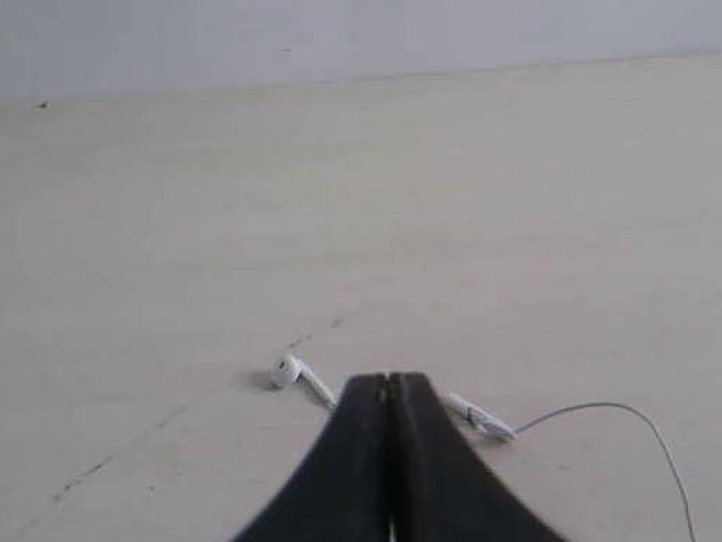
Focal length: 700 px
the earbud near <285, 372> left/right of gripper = left
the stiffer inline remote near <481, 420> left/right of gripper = right
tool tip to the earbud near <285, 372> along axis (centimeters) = 21.3
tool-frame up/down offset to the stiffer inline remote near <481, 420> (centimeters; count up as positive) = -12.4
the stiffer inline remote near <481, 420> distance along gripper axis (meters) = 0.178
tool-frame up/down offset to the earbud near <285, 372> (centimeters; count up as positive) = -11.9
